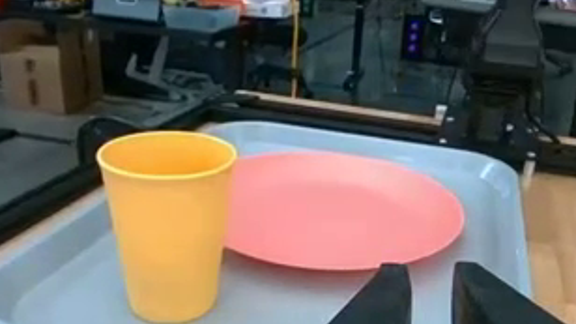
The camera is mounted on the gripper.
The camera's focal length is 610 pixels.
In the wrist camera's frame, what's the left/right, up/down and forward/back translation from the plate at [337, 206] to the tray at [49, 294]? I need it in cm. 18.4 left / 5.4 down / 16.0 back
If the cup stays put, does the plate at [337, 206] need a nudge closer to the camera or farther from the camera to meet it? closer
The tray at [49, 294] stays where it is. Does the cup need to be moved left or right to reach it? left
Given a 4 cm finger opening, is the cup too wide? Yes
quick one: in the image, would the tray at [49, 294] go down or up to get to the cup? up
